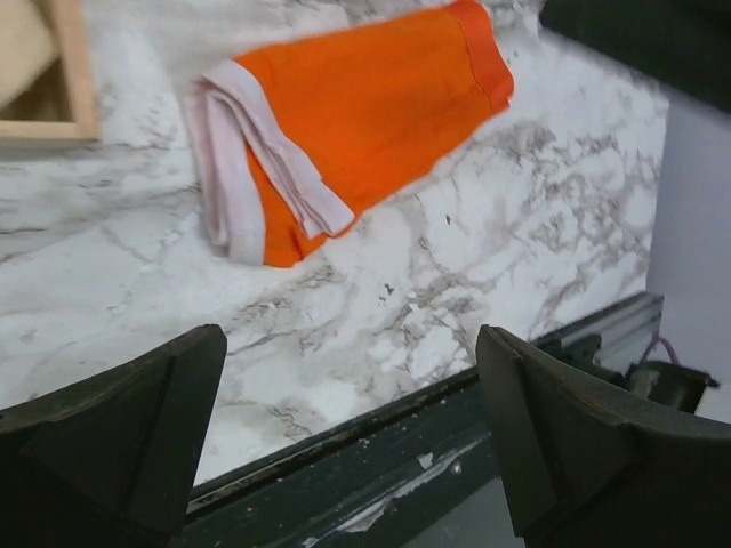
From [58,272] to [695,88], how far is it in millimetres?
253

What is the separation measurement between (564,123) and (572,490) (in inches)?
17.53

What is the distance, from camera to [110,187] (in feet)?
0.677

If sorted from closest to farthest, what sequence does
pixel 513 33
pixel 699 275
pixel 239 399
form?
pixel 239 399, pixel 513 33, pixel 699 275

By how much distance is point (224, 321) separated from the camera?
0.254 meters

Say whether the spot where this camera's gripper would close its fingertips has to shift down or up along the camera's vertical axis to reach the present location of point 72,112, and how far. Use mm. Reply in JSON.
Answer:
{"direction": "up", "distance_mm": 77}

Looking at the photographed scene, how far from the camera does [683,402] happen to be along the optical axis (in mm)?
400

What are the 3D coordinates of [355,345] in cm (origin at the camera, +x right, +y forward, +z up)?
(-1.0, 32.1, -4.7)

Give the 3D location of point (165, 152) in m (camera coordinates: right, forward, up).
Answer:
(-0.100, 0.219, 0.062)

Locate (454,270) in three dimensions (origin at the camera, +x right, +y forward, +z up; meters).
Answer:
(0.071, 0.376, 0.008)

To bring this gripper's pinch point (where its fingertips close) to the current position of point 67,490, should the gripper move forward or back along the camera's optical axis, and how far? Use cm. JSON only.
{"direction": "back", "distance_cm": 7.7}

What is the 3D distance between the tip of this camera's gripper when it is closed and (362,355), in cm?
18.1

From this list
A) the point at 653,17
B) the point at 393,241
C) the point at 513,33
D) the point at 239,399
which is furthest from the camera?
the point at 513,33

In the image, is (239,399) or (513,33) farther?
(513,33)

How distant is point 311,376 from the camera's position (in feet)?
0.987

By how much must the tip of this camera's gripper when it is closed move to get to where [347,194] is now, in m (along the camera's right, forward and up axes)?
(-0.006, 0.114, 0.069)

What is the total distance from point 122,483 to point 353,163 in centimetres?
21.4

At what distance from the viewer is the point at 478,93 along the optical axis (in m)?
0.314

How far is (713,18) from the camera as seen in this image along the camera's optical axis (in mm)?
128

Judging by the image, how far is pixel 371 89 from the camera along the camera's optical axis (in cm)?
26.8

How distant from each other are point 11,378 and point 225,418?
0.354 feet

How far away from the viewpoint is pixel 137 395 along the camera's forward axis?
0.303 ft

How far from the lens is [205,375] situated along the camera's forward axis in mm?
130

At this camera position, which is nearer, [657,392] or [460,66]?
[460,66]

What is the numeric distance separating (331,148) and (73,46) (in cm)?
13.4

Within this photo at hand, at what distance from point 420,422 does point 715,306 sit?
532mm

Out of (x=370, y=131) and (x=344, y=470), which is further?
(x=344, y=470)
